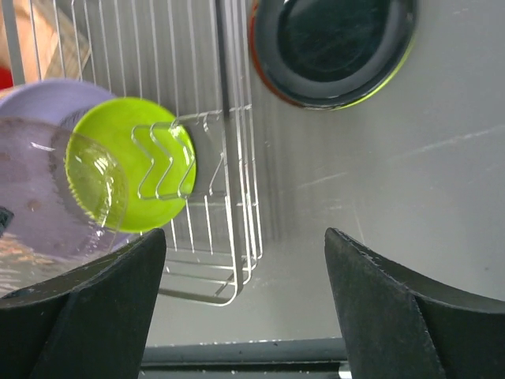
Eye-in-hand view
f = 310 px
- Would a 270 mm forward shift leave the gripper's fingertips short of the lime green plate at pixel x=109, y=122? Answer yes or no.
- no
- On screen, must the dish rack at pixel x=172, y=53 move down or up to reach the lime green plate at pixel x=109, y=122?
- down
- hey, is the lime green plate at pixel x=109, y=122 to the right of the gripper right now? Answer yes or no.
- no
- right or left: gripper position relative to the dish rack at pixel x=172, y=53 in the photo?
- right
